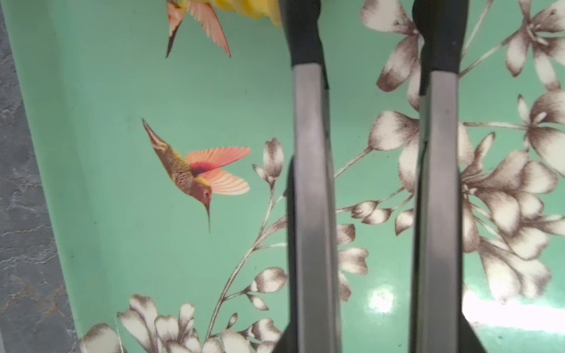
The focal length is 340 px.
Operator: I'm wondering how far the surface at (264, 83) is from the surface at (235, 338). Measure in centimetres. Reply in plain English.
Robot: roughly 14.3 cm
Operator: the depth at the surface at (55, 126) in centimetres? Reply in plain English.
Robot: Looks like 24.4 cm.
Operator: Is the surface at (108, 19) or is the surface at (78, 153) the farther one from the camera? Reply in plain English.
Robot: The more distant is the surface at (78, 153).
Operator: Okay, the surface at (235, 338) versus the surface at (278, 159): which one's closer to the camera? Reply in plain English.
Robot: The surface at (278, 159) is nearer the lens.
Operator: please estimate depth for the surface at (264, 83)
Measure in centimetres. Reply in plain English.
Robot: The surface at (264, 83) sits about 18.1 cm away.
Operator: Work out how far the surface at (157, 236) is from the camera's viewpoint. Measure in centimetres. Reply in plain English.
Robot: Depth: 23.8 cm.
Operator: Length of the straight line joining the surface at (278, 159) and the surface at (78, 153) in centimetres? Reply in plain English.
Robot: That's roughly 13.5 cm.
